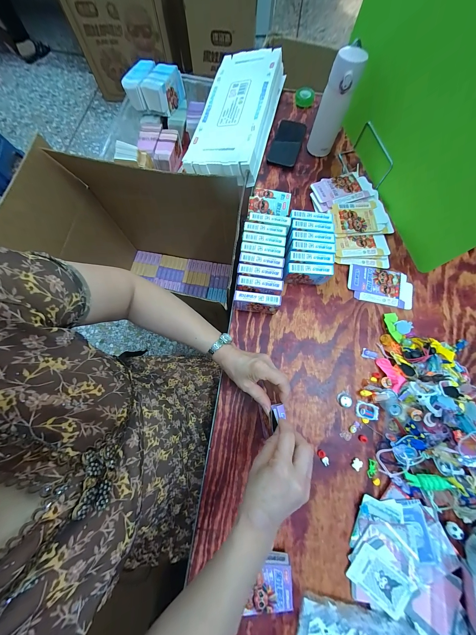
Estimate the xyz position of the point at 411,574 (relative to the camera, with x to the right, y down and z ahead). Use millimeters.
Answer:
(286, 424, 357)

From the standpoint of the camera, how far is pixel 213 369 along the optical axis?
0.505m

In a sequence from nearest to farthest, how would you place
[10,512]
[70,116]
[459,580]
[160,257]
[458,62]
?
1. [10,512]
2. [459,580]
3. [458,62]
4. [160,257]
5. [70,116]

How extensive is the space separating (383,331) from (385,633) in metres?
0.476

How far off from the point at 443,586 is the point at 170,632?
44.9 cm

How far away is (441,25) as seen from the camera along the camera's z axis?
52.3cm

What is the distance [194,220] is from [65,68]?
2065 mm

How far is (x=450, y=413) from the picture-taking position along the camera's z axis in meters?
0.395

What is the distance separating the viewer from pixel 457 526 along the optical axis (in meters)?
0.381

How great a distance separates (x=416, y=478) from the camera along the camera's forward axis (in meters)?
0.394

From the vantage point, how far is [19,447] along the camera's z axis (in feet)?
0.524

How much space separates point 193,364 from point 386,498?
44.5 cm

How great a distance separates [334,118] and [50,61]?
2480mm

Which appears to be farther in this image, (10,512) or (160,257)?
(160,257)

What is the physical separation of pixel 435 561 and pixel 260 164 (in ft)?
2.922

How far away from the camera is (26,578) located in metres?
0.141

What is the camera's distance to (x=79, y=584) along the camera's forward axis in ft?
0.557

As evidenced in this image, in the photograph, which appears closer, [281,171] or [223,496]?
[223,496]

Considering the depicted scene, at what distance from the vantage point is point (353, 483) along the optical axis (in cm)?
40.3

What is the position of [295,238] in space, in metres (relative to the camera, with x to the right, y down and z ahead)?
(0.123, -0.170, 0.462)

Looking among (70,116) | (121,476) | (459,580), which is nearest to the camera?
(121,476)

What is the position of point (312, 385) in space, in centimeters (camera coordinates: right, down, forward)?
(15.4, 14.0, 44.5)

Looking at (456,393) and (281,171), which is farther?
(281,171)
